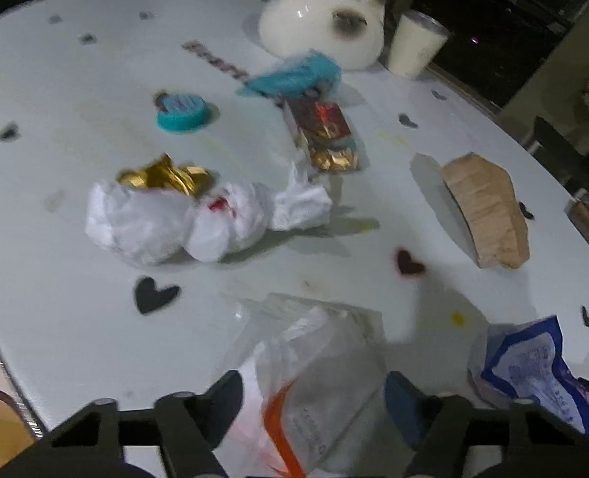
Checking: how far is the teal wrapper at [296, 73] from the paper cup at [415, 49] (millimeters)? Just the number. 260
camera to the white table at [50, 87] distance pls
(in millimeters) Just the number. 320
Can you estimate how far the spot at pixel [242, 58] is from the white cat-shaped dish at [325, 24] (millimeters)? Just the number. 114
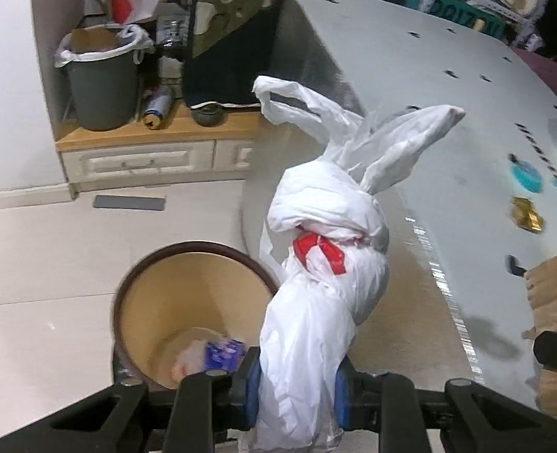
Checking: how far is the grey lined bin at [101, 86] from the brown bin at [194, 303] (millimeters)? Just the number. 688
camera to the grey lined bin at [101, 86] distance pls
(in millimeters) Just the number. 948
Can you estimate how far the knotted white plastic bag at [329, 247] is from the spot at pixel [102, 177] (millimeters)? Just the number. 1213
